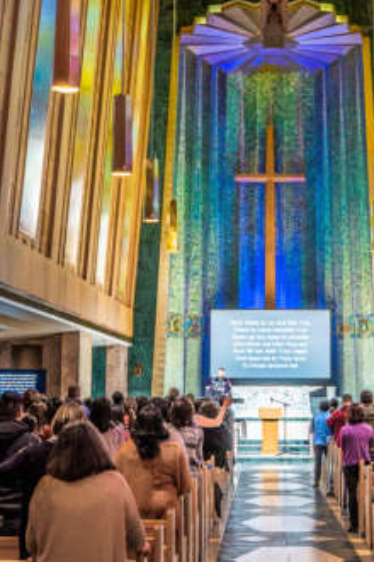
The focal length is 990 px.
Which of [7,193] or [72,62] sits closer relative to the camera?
[72,62]

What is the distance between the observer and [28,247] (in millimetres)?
13576

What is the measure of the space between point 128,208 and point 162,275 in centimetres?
277

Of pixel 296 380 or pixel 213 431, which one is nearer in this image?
pixel 213 431

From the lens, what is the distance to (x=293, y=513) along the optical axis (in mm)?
12436

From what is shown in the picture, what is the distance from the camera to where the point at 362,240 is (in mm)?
24347

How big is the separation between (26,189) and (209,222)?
37.3 feet

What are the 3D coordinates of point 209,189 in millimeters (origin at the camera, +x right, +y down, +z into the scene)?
(591, -2320, 25242)

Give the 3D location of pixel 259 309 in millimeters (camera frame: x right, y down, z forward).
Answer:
(1762, 679, 24086)

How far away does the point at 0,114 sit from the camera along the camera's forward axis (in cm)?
1172

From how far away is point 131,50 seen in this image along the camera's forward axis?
63.4ft

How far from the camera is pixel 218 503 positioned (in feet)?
37.7

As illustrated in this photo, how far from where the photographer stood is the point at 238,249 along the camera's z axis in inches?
1000

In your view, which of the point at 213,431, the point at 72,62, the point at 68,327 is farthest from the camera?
the point at 68,327

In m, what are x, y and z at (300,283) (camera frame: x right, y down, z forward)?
(2.93, 0.06, 25.52)

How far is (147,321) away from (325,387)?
178 inches

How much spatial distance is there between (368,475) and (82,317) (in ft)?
27.1

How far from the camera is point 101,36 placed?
1693 centimetres

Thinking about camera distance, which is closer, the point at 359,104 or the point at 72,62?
the point at 72,62

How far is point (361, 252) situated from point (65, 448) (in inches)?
816

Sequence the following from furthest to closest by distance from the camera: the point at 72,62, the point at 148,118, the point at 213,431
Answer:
the point at 148,118 → the point at 213,431 → the point at 72,62

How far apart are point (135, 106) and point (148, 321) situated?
5.81 metres

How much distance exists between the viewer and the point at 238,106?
2588 cm
